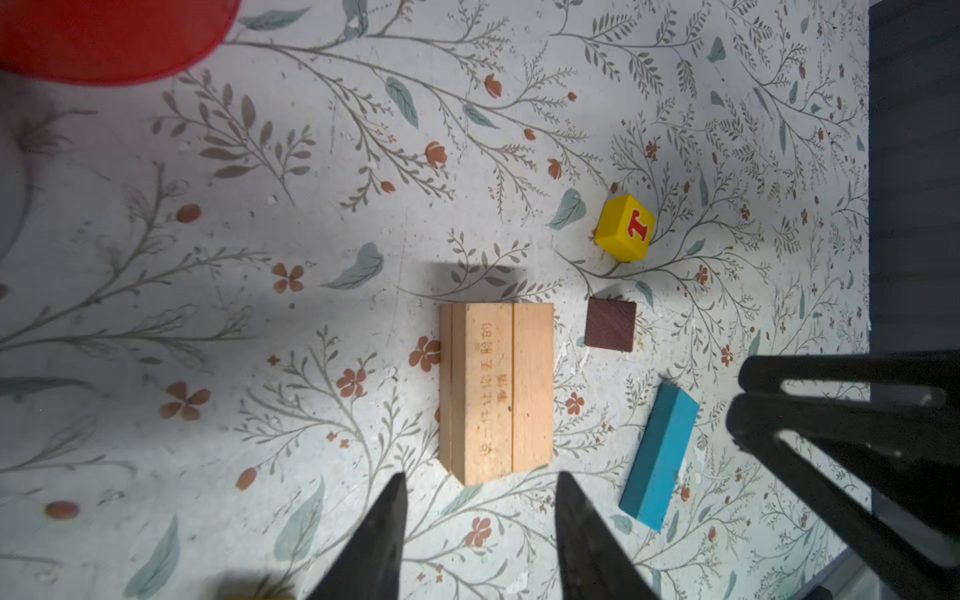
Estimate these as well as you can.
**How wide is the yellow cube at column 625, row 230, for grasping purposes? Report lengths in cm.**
3.4cm wide.

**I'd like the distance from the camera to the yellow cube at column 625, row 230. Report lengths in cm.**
It's about 20.8cm away.

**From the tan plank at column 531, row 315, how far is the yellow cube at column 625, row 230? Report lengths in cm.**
I get 9.2cm.

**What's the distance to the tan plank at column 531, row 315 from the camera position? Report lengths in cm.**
It's 16.3cm away.

